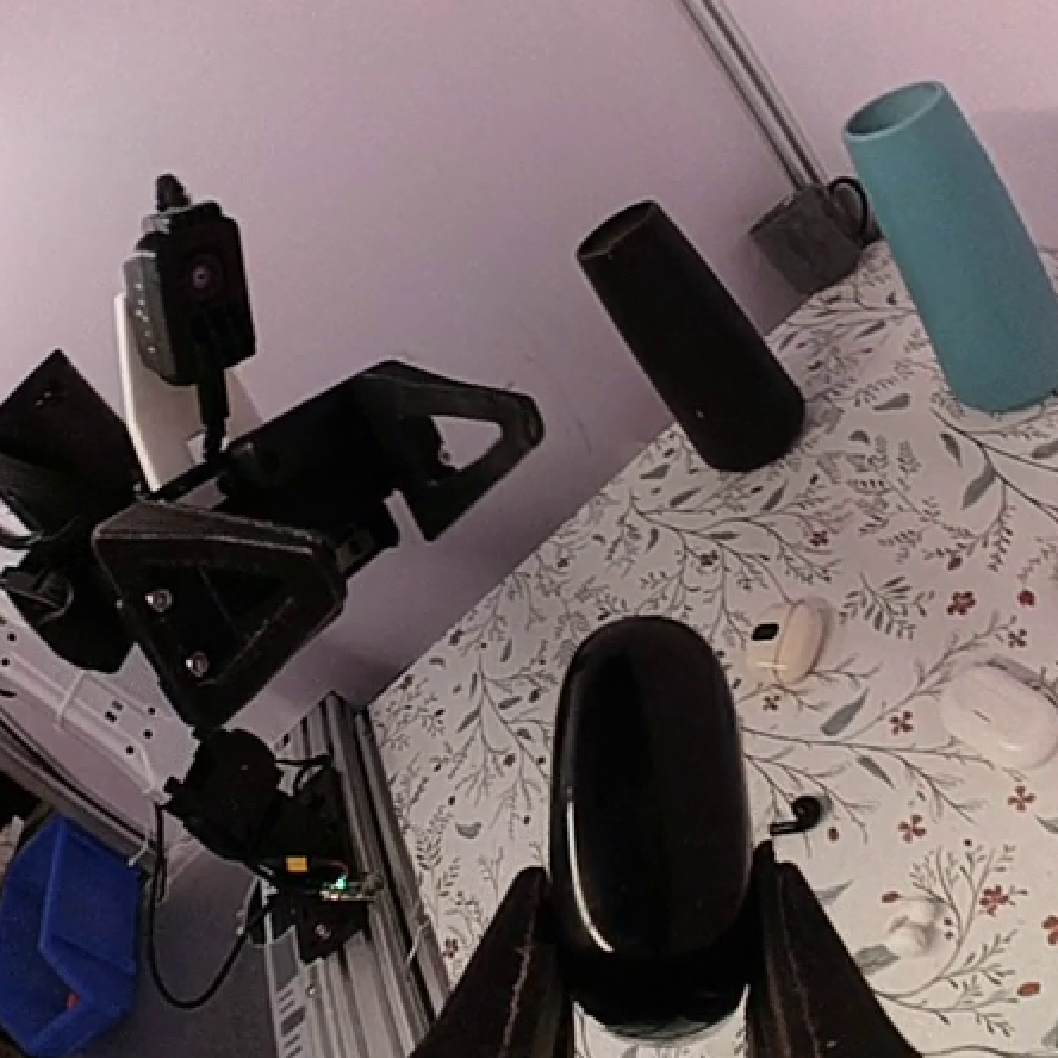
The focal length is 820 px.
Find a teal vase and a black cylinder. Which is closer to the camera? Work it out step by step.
Teal vase: pixel (966, 256), depth: about 44.6 cm
Black cylinder: pixel (701, 351), depth: about 58.8 cm
Depths: 44.6 < 58.8
Answer: teal vase
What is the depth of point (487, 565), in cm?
81.6
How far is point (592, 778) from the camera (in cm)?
8.1
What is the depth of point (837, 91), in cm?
69.0
